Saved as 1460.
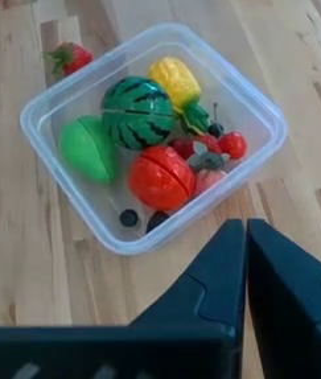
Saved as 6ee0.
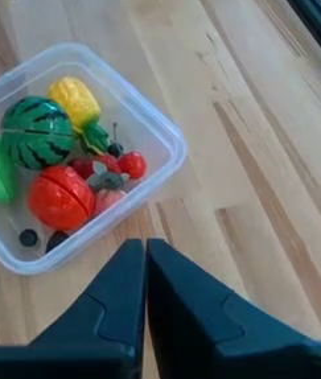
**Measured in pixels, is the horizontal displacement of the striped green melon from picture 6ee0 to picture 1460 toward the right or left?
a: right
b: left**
a

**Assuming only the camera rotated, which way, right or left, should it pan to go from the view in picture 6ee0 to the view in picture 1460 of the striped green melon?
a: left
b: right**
a

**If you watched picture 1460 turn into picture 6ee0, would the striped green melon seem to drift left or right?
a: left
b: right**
a

